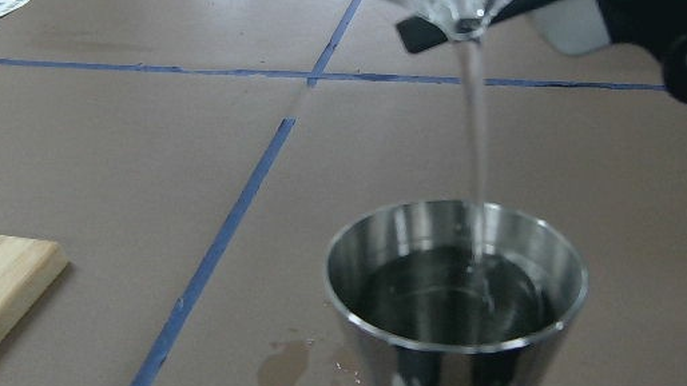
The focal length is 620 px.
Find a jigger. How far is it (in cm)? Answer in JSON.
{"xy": [410, 267], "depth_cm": 13.5}
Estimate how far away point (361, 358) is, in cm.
10.8
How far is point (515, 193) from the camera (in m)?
0.413
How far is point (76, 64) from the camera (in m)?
0.603
